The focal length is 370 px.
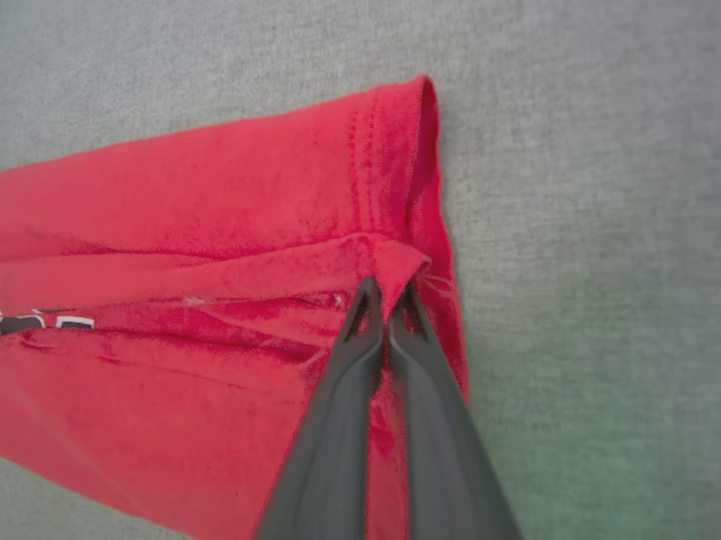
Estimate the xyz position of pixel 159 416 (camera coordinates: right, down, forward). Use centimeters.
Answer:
(-7.2, 5.3, 13.5)

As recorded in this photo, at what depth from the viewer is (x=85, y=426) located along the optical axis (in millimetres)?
149

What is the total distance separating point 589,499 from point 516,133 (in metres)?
0.10

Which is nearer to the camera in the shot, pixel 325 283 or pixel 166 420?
pixel 325 283

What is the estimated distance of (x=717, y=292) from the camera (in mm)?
80

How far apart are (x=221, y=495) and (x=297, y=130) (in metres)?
0.12

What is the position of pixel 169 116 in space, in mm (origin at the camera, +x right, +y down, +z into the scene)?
(-81, -66, 158)

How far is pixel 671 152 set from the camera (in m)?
0.09

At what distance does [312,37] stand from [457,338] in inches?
4.66

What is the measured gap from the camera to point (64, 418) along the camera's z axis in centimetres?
15.4

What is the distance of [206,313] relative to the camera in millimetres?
136

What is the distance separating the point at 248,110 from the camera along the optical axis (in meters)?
0.14

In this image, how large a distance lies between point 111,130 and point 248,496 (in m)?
0.17

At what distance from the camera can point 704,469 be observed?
0.259ft

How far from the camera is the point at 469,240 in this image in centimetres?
10.4

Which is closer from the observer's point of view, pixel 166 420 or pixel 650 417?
pixel 650 417

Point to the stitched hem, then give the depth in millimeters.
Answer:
(382, 149), 98 millimeters

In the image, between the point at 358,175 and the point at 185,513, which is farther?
the point at 185,513
